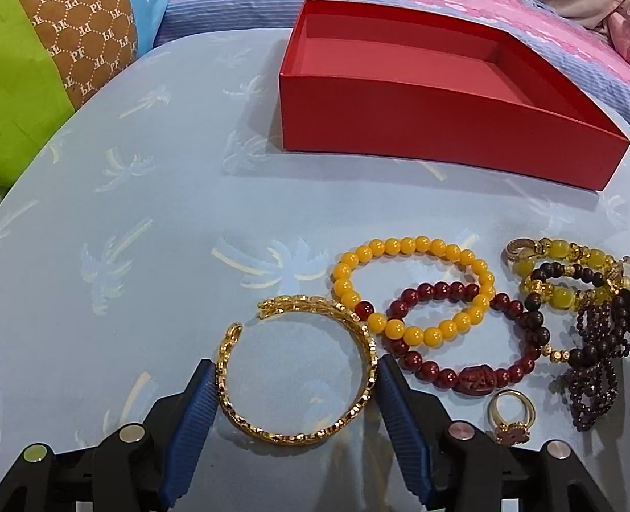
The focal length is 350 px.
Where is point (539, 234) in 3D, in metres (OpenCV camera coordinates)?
(0.128, -0.013, 0.170)

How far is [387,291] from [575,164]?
0.170m

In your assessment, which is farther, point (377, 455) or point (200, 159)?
point (200, 159)

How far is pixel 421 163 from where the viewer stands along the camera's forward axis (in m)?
0.199

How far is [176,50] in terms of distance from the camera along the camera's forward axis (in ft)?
1.098

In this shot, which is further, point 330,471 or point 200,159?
point 200,159

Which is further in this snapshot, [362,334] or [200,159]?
[200,159]

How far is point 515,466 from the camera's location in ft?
0.201

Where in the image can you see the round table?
(77, 302)

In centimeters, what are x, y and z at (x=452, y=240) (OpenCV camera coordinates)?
(6.8, -0.8, 16.4)

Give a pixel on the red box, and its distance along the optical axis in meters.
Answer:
(436, 131), 0.181 meters

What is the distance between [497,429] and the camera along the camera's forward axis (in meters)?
0.105

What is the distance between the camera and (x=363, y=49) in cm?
32.1

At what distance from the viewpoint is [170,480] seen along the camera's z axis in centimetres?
6.0

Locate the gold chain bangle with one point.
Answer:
[293,433]

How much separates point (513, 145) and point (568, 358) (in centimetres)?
12.8

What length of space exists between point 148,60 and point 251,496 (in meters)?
0.416

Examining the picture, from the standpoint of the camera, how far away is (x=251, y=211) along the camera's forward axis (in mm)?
171

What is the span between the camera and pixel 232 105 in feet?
0.788

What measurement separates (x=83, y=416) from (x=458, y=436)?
13.1 cm
